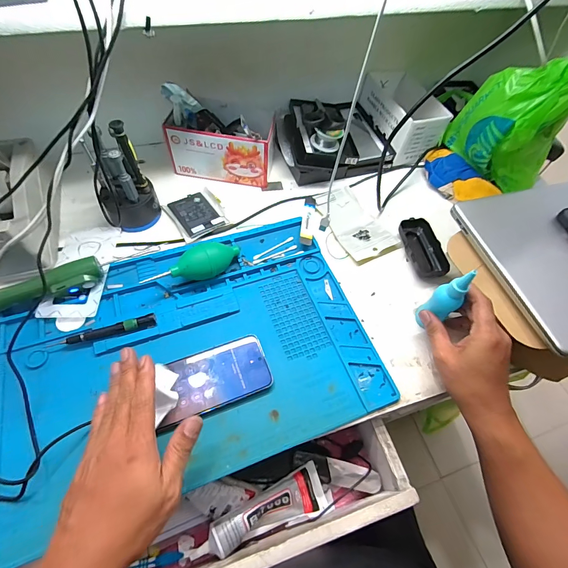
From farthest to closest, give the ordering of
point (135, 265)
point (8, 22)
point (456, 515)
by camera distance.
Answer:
point (456, 515)
point (135, 265)
point (8, 22)

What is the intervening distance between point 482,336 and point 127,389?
0.393 meters

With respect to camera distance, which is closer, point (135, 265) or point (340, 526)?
point (340, 526)

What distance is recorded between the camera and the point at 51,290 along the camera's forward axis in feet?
1.388

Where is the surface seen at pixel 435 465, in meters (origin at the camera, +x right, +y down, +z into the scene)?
(0.491, 0.586, 1.048)

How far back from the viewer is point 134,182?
479 millimetres

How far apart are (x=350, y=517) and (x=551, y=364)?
1.052 ft

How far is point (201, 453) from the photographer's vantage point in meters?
0.362

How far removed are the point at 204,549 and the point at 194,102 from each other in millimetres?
640

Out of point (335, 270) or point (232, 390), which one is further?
point (335, 270)

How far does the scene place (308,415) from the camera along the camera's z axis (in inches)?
15.39

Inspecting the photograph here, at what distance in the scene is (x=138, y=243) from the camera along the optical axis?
512 millimetres

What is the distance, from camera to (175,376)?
398 millimetres

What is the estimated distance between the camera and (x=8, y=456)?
35.0 centimetres

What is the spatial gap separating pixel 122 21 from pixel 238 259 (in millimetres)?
302

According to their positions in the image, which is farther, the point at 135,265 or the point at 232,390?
the point at 135,265

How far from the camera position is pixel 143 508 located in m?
0.269

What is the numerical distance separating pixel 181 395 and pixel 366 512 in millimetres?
248

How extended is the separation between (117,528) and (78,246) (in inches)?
15.27

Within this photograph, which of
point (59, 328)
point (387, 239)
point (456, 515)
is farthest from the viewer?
point (456, 515)

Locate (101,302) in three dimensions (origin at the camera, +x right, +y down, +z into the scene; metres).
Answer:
(-0.252, 0.025, 0.447)

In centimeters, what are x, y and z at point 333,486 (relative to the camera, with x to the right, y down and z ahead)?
(6.5, 27.0, 43.1)

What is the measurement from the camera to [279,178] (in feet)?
2.036
